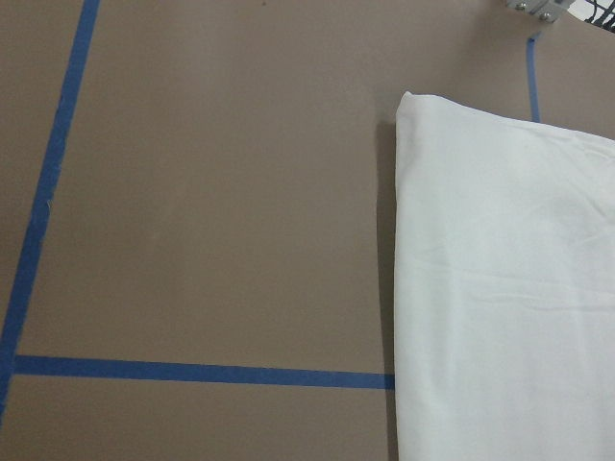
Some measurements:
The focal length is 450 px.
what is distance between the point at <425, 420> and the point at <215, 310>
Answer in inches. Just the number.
6.3
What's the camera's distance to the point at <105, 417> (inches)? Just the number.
9.7
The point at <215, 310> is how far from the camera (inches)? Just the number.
11.1
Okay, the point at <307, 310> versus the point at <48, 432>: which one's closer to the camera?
point at <48, 432>
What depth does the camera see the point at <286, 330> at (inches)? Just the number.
11.6
